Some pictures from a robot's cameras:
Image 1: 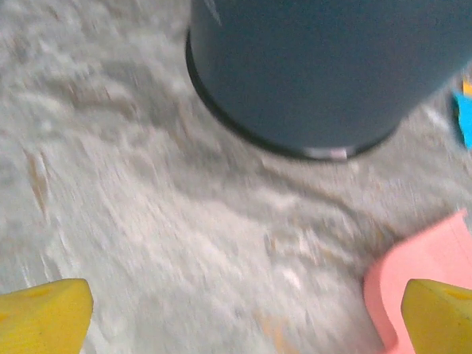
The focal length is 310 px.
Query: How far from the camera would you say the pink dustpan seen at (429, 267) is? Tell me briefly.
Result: Maybe 25.5 cm.
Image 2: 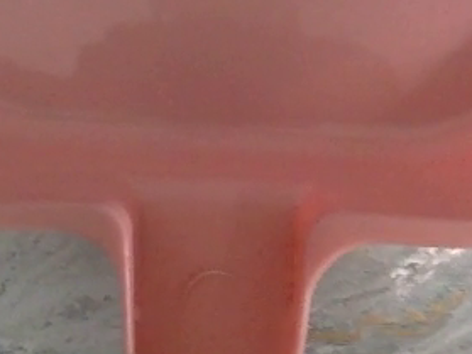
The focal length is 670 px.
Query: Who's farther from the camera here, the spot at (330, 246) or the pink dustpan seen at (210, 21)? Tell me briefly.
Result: The pink dustpan seen at (210, 21) sits farther back.
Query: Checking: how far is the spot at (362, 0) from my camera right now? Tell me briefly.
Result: 11.3 cm or so.
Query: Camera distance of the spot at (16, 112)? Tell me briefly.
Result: 11.8 cm from the camera.
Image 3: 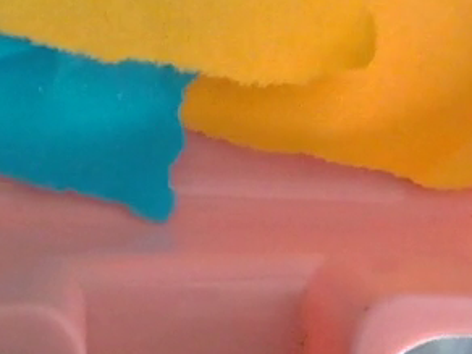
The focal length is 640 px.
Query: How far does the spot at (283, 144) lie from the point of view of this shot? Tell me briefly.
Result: Roughly 8.6 cm.
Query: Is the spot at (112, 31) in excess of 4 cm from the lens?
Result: Yep.
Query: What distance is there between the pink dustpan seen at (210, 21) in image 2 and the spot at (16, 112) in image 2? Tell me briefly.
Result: Looks like 3.8 cm.
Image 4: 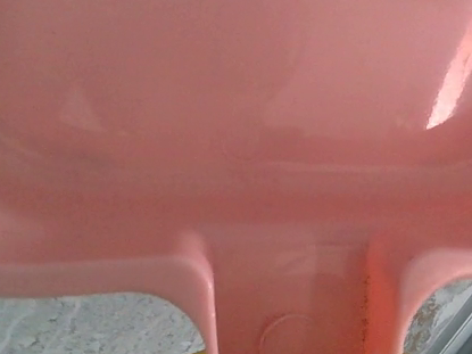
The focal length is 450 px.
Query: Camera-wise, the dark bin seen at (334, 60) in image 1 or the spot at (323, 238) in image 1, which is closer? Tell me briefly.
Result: Going with the dark bin seen at (334, 60) in image 1.
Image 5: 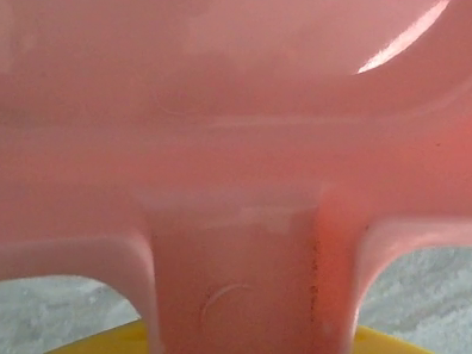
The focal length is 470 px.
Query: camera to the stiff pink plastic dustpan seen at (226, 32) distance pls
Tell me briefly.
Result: Roughly 7.9 cm.
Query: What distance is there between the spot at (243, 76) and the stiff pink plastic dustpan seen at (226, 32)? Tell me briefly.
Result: My estimate is 0.8 cm.
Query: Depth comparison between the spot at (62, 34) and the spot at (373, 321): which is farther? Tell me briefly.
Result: It would be the spot at (373, 321).
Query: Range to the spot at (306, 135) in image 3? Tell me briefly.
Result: Around 8.6 cm.
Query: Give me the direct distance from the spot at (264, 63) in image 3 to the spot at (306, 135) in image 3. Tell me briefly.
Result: It's about 1.1 cm.
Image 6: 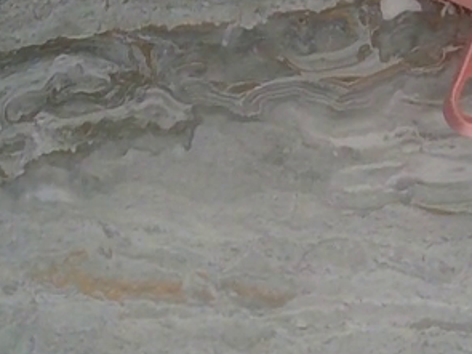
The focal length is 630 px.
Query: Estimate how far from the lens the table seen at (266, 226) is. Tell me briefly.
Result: 30.7 cm or so.
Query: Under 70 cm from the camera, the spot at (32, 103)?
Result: Yep.
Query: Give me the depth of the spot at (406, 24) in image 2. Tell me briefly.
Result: Approximately 11.4 cm.
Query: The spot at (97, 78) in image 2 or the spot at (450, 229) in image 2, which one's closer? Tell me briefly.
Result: The closer one is the spot at (450, 229) in image 2.
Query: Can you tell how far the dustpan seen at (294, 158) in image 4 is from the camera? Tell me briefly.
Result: Estimated at 8.5 cm.
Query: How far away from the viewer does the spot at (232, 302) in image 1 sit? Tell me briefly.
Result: Around 22.9 cm.
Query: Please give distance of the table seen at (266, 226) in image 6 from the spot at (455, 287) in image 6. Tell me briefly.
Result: About 9.7 cm, straight-line.
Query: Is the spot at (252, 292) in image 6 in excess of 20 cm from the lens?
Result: Yep.
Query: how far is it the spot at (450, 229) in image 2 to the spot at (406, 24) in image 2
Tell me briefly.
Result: That's roughly 4.1 cm.
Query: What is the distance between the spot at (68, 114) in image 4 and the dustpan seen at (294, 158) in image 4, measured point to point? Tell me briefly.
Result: Best guess: 4.2 cm.
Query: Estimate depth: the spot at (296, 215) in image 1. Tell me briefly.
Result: Somewhere near 25.9 cm.
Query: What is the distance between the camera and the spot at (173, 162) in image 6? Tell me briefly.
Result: It's about 31.6 cm away.
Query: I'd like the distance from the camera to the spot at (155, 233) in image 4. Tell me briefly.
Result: 6.4 cm from the camera.
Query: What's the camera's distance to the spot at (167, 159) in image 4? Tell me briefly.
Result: The camera is 8.6 cm from the spot at (167, 159) in image 4.
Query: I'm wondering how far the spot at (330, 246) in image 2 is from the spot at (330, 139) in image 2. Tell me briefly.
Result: approx 3.4 cm
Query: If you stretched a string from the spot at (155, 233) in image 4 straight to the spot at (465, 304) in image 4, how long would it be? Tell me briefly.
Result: Around 17.1 cm, point to point.
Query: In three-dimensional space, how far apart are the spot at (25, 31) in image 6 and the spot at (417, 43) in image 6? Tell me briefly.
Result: Roughly 20.1 cm.
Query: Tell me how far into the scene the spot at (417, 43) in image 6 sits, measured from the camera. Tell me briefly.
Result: Its depth is about 32.5 cm.
